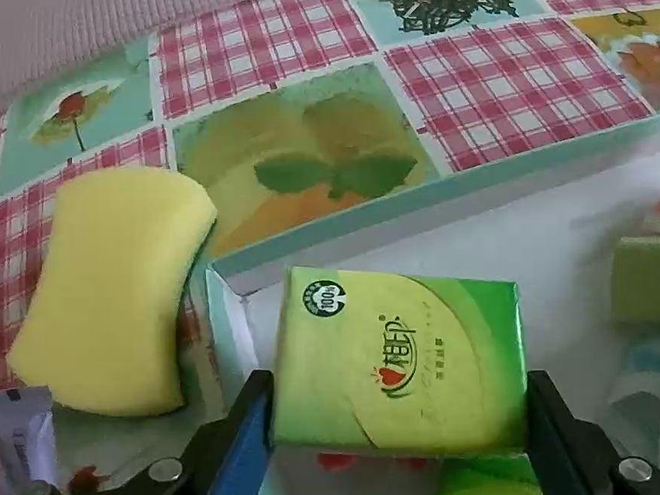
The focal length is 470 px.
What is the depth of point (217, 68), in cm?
23.2
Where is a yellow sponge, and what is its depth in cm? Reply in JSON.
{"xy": [96, 336], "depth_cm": 13.9}
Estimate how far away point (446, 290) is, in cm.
11.8
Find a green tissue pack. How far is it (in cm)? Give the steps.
Position in the image: (387, 363)
Endpoints: (277, 356), (525, 373)
Size in pixels = sqrt((525 - 277)^2 + (373 - 356)^2) = 249 px
Actual size: about 6.1 cm
Distance from the camera = focal length * actual size / size in pixels = 470 * 6.1 / 249 = 11.5 cm
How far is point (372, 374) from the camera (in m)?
0.108
